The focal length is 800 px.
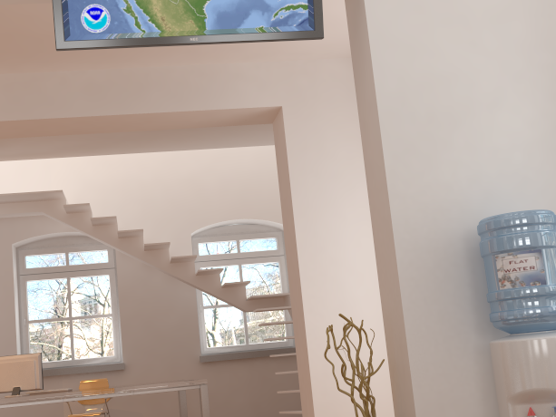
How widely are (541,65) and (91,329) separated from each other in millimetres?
9049

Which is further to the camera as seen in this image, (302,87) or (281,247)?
(281,247)

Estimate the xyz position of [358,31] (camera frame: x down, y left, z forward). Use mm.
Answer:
(-990, -448, 4563)

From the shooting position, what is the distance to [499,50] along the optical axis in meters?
4.50

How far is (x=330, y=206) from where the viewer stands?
6736 millimetres

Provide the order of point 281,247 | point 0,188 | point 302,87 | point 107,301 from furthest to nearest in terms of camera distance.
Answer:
point 107,301 → point 281,247 → point 0,188 → point 302,87

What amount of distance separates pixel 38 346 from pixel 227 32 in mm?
8897

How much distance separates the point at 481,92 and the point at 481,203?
610mm

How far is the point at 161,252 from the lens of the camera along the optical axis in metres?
9.70

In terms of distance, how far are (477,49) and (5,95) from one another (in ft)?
12.6

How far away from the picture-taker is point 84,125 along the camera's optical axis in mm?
6768

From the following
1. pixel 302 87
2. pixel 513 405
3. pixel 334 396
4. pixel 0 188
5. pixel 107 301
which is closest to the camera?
pixel 513 405

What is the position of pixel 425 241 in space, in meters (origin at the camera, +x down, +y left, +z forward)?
(0.17, -0.76, 4.22)

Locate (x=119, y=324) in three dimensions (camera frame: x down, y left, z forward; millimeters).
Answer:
(1533, 2086, 10434)

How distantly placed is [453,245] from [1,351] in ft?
23.7

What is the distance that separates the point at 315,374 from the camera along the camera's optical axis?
6.44 metres

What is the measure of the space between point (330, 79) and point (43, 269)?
5.28 m

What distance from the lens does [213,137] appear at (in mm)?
9006

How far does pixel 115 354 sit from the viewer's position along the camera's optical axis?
1033cm

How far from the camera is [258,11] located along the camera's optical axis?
4212 millimetres

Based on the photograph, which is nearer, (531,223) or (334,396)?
(531,223)

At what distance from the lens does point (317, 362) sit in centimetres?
647
